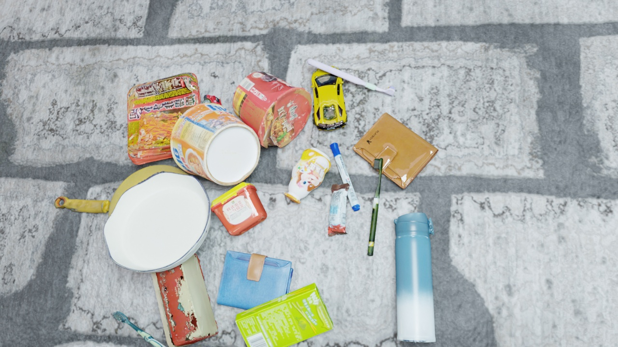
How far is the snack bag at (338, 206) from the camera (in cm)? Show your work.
Opposite edges: (339, 184), (336, 234)
Real size parallel to the image plane: about 9.6 cm
Size in pixels = sqrt((339 - 336)^2 + (234 - 184)^2) = 50 px
Focal length: about 440 px
Depth = focal length * real size / size in pixels = 440 * 9.6 / 50 = 84.5 cm
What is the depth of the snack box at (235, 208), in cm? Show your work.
Opposite edges: (215, 214), (255, 188)
Real size parallel to the image plane: about 9.4 cm
Size in pixels = sqrt((255 - 215)^2 + (214 - 188)^2) = 48 px
Depth = focal length * real size / size in pixels = 440 * 9.4 / 48 = 86.2 cm
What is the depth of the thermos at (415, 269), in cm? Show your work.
Opposite edges: (413, 212), (416, 342)
Real size parallel to the image plane: about 22.7 cm
Size in pixels = sqrt((416 - 413)^2 + (342 - 212)^2) = 130 px
Depth = focal length * real size / size in pixels = 440 * 22.7 / 130 = 76.8 cm
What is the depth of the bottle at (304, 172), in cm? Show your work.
Opposite edges: (322, 151), (290, 200)
Real size parallel to the image plane: about 11.4 cm
Size in pixels = sqrt((322 - 290)^2 + (200 - 151)^2) = 59 px
Depth = focal length * real size / size in pixels = 440 * 11.4 / 59 = 85.0 cm
